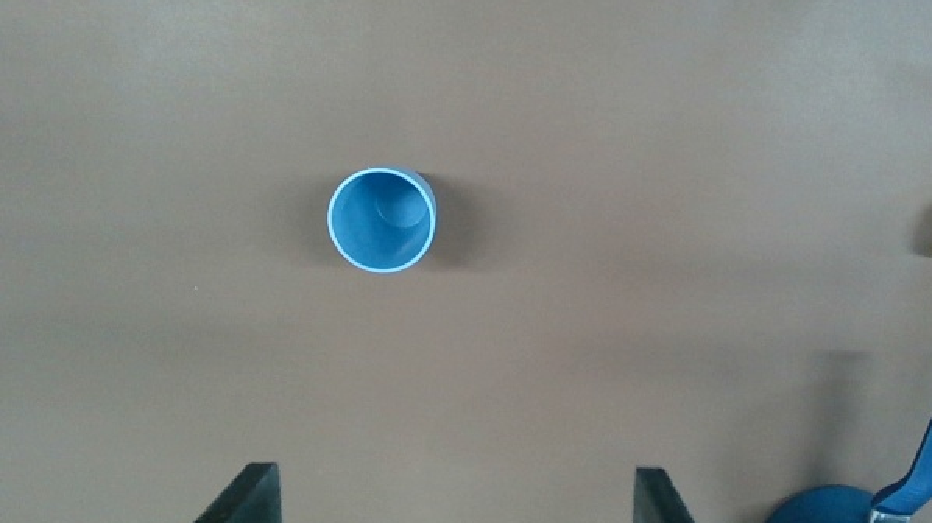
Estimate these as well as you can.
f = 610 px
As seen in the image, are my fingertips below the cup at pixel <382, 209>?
Yes.

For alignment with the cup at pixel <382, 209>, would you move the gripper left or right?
Left, I think.

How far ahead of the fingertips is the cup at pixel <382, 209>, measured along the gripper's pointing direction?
Approximately 15.4 inches.

